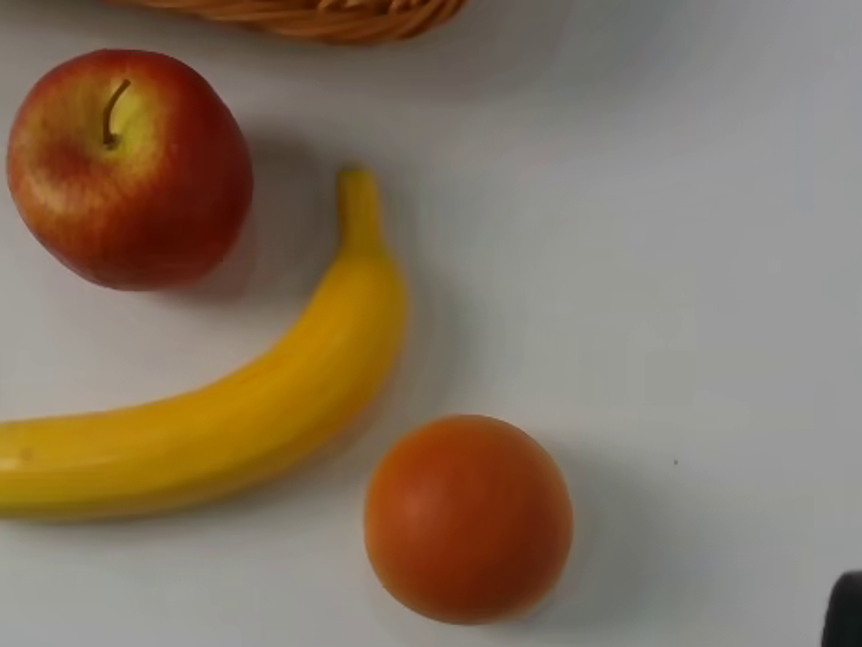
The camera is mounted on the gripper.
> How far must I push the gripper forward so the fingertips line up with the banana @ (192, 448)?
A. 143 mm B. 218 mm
B
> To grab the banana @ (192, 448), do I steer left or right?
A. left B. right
A
